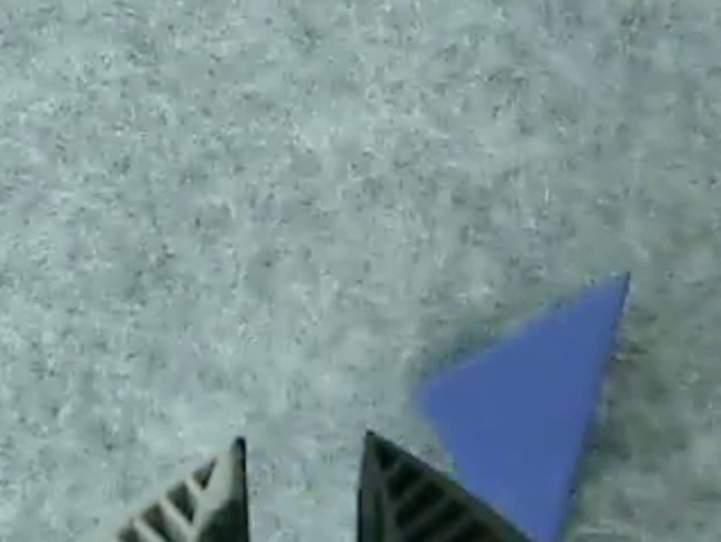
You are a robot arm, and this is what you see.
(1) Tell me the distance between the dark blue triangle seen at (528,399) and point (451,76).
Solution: 72 mm
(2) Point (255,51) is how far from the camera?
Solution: 224 mm
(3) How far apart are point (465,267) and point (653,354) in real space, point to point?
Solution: 42 mm
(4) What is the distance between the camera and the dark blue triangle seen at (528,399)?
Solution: 197 mm
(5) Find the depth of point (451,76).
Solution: 223 mm
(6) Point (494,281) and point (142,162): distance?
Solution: 78 mm
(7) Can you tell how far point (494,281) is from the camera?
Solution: 213 mm
